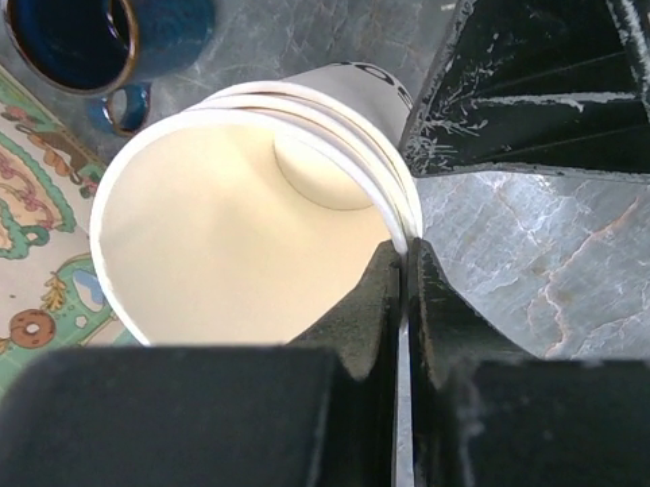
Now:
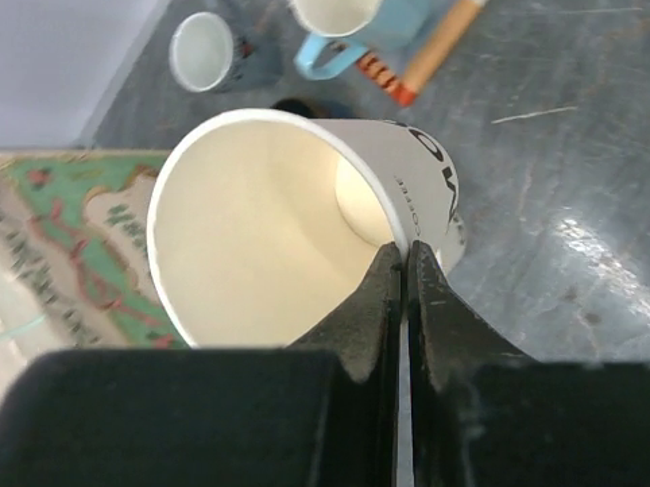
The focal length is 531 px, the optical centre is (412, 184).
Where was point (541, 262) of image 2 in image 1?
[501, 224]
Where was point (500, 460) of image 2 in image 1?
on the gripper
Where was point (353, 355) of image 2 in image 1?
on the gripper
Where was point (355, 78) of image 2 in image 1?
out of view
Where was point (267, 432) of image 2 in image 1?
on the gripper
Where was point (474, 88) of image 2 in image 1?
out of view
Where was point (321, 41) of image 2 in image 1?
out of view
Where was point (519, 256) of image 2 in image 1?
[470, 215]
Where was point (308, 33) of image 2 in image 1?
out of view
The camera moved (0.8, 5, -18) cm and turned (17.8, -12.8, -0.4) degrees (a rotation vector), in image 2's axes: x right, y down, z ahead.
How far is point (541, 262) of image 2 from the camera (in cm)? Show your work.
In image 1: (501, 224)
Lens distortion: small
Corrected for the turn = (501, 224) rotated by (-17.8, 12.8, 0.4) degrees = (643, 411)
Disparity in y = 411 - 262 = 149 px
Pixels from centre = 411 - 184 = 227 px
Depth = (focal length * move down - pixels from centre * move ahead) / disparity = (531 * 5 - 227 * (-18)) / 149 = (2655 - (-4086)) / 149 = 6741 / 149 = 45.2 cm
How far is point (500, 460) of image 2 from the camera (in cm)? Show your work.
In image 1: it moves with the camera, so can't triangulate
Estimated depth ~ 3.0 cm
